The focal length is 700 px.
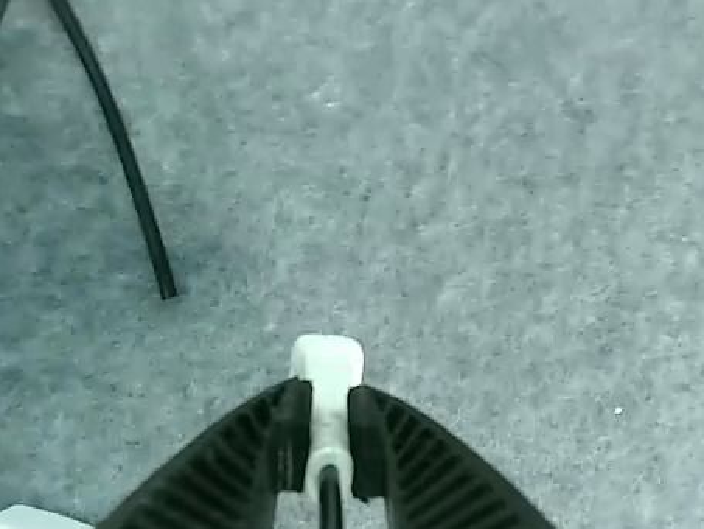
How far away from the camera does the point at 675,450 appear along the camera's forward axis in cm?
20.0

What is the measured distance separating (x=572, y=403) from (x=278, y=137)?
0.382 ft

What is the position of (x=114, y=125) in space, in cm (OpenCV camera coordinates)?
(-6.9, -4.0, 20.9)

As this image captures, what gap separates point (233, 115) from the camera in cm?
21.0

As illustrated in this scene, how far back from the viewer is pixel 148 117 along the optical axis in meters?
0.211

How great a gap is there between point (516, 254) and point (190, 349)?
100mm

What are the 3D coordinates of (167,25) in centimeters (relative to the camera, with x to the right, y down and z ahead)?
(-5.4, -7.0, 21.2)

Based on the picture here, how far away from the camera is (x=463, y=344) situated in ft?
0.670

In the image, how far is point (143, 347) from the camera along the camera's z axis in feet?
0.688

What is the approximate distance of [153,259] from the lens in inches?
8.19

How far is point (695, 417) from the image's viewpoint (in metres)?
0.200

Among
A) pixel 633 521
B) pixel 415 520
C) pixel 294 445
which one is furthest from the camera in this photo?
pixel 633 521

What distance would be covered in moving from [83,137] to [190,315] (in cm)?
6.1

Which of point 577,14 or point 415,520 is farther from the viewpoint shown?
point 577,14

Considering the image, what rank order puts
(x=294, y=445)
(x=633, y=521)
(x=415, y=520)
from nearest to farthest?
1. (x=415, y=520)
2. (x=294, y=445)
3. (x=633, y=521)

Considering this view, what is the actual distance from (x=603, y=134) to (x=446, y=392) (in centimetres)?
8.9

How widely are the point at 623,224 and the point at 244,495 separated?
5.74 inches

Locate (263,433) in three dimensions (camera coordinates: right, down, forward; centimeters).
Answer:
(-1.4, 2.7, 11.4)

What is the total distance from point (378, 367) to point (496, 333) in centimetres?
3.6

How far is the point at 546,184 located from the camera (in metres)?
0.203

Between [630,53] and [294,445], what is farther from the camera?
[630,53]

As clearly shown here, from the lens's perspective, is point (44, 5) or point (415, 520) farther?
point (44, 5)

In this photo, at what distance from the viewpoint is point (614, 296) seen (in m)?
0.201
